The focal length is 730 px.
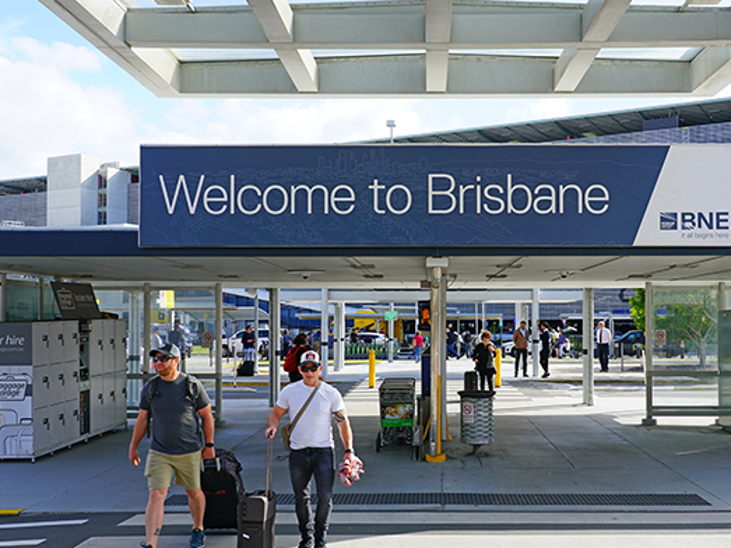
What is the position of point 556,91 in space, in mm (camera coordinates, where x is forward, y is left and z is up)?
(14375, -3814, 3635)

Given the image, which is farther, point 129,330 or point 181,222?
point 129,330

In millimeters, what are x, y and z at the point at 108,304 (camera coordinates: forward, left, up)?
(17936, 6047, -713)

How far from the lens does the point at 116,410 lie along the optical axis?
14081 mm

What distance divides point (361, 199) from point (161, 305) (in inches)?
368

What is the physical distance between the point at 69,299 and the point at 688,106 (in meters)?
55.3

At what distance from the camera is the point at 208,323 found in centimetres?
1867

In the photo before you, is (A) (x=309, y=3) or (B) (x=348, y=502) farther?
(A) (x=309, y=3)

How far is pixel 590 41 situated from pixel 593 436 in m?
6.80

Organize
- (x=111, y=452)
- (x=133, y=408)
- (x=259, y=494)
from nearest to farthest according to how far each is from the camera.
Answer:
(x=259, y=494) → (x=111, y=452) → (x=133, y=408)

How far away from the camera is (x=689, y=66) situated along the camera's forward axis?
14.1m

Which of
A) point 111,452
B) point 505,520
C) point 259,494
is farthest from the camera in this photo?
point 111,452

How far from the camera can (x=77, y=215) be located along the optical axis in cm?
7929

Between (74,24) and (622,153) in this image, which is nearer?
(622,153)

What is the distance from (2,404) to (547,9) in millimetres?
10511

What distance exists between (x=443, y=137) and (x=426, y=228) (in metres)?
61.9

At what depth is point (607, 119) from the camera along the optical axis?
199 ft

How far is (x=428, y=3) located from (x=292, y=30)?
2.61m

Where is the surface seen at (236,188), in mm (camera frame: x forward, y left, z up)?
(8852, 1510, 1016)

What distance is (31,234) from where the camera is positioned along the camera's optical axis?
30.7 ft

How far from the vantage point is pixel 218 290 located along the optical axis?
15.5 m

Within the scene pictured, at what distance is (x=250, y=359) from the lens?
26745 mm

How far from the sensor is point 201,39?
12.6 metres
